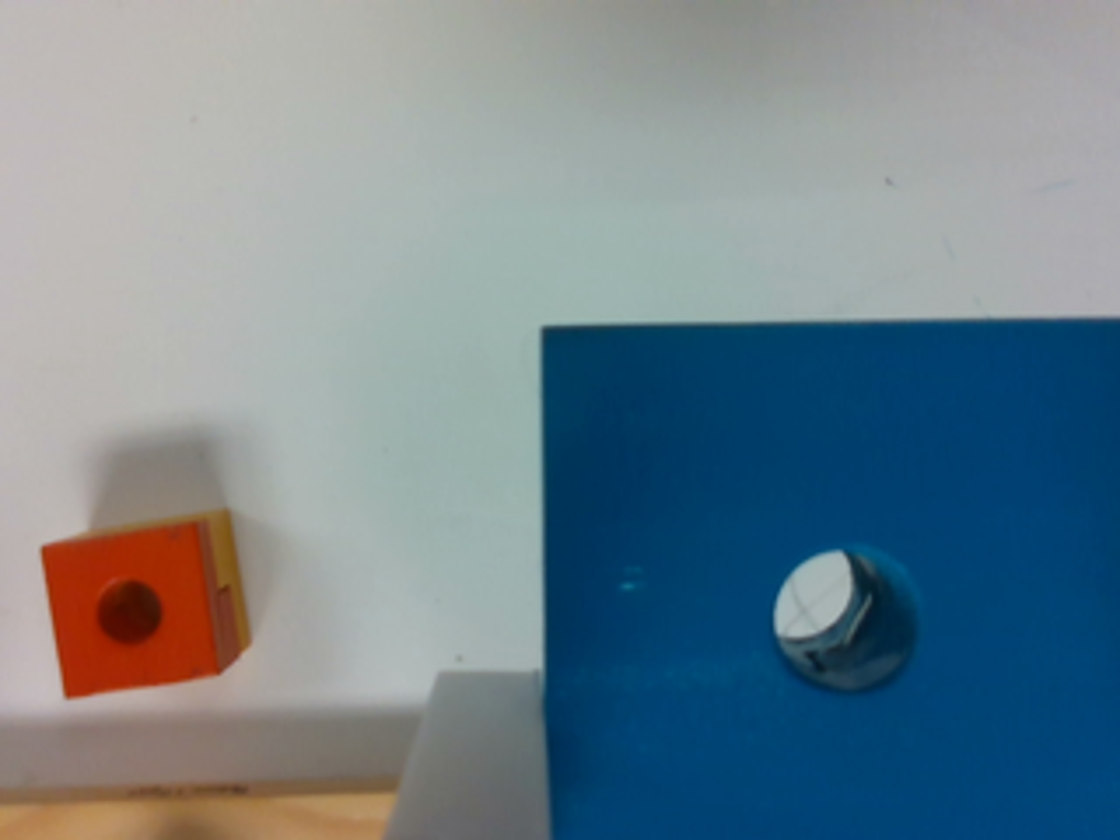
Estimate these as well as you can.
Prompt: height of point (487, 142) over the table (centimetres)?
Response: Roughly 0.0 cm.

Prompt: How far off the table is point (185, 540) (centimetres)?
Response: Roughly 2.8 cm.

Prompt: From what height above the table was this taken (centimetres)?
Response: Roughly 30.6 cm.

